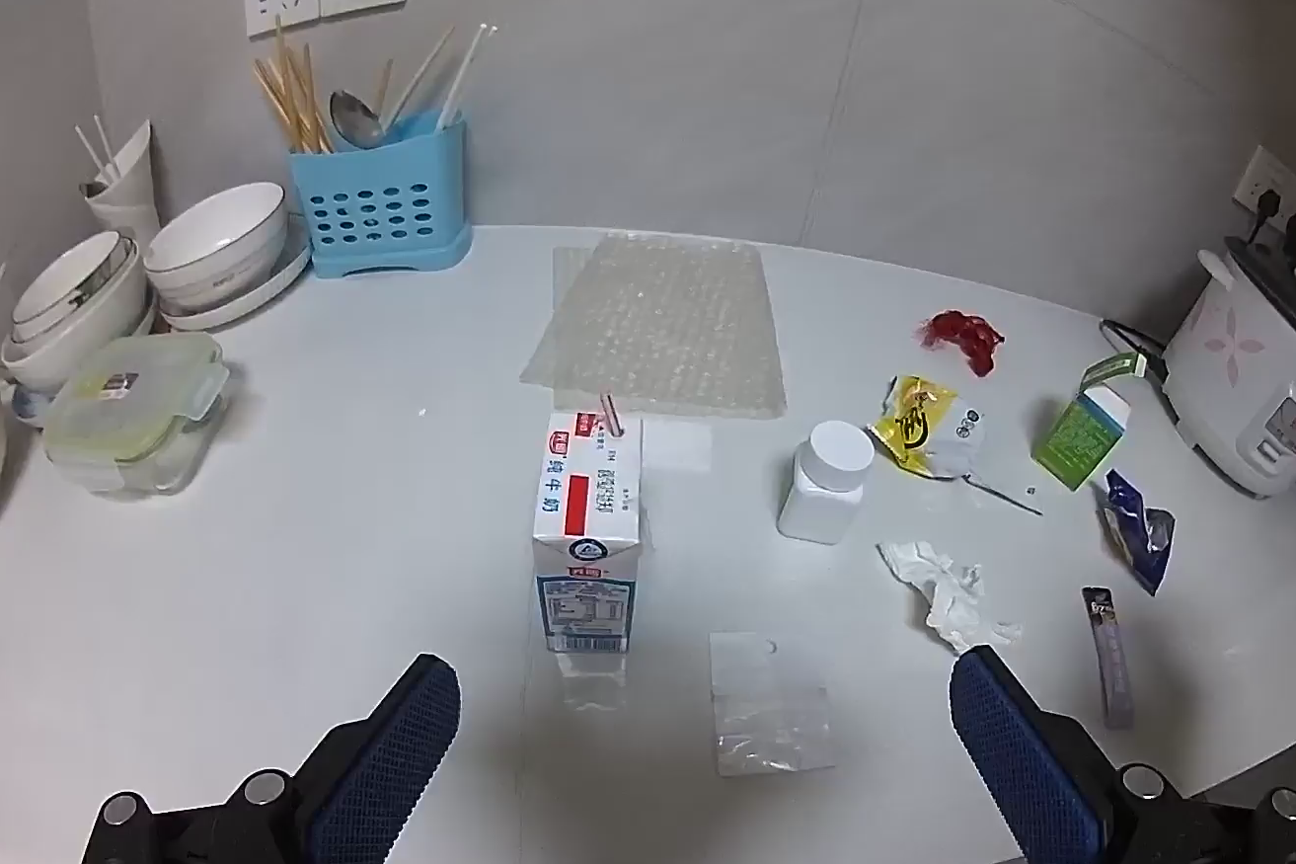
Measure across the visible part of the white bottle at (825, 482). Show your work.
Physical size ≈ 4.0 cm
Endpoints: (793, 473), (862, 492)
Size in pixels = sqrt((862 - 793)^2 + (492 - 473)^2) = 72 px
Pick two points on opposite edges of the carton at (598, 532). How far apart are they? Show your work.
Physical size ≈ 3.9 cm
Endpoints: (533, 532), (640, 532)
Size in pixels = 640 - 533 = 107 px
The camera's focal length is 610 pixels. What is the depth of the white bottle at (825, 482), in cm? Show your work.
Depth = focal length * physical size / size in pixels = 610 * 4.0 / 72 = 33.9 cm
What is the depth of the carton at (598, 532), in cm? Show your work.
Depth = focal length * physical size / size in pixels = 610 * 3.9 / 107 = 22.2 cm
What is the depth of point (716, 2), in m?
0.373
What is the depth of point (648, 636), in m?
0.313
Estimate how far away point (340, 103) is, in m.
0.334
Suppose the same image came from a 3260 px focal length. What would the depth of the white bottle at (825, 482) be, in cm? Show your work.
Depth = focal length * physical size / size in pixels = 3260 * 4.0 / 72 = 181.1 cm
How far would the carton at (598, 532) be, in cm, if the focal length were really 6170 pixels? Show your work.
Depth = focal length * physical size / size in pixels = 6170 * 3.9 / 107 = 224.9 cm
